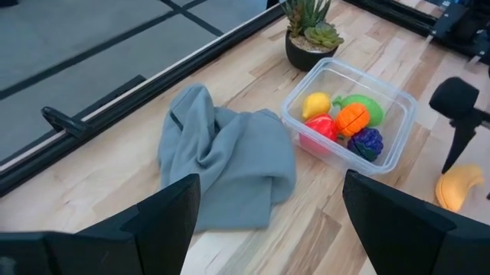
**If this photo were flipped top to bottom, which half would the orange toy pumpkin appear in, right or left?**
Right

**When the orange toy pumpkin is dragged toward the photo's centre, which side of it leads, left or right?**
Left

